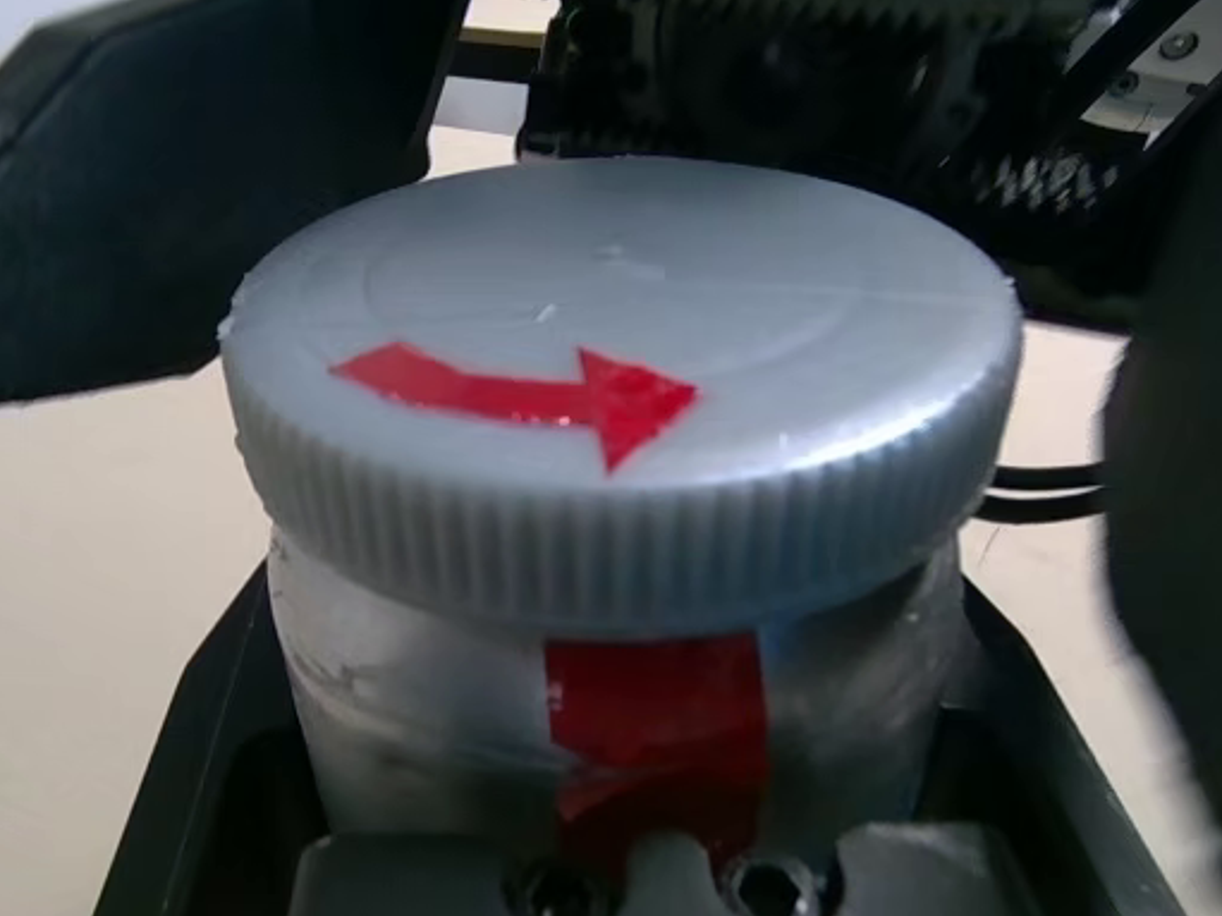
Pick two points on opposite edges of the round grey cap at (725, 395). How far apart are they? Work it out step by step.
Physical size ≈ 5.4 cm
Endpoints: (230, 395), (1010, 395)
Apparent size = 1010 - 230 = 780 px
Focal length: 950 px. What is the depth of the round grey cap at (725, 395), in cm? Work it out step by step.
Distance from the camera = focal length × physical size / apparent size = 950 × 5.4 / 780 = 6.6 cm
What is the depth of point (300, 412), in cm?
6.2
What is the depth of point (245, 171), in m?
0.091
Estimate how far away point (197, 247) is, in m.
0.089
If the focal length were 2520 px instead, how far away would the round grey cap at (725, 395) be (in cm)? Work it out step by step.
Distance from the camera = focal length × physical size / apparent size = 2520 × 5.4 / 780 = 17.4 cm
